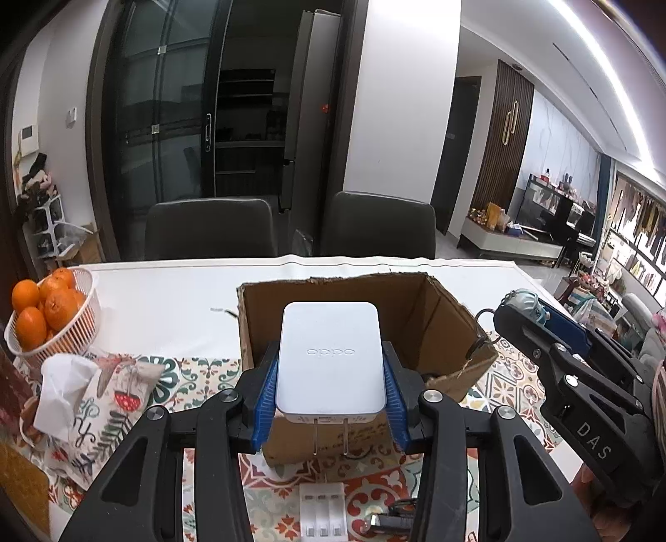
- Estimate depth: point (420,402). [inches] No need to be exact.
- ~3 inches.
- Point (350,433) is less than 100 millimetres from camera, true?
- No.
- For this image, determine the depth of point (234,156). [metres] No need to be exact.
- ~2.70 metres.
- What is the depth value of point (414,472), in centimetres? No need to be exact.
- ~23 centimetres.
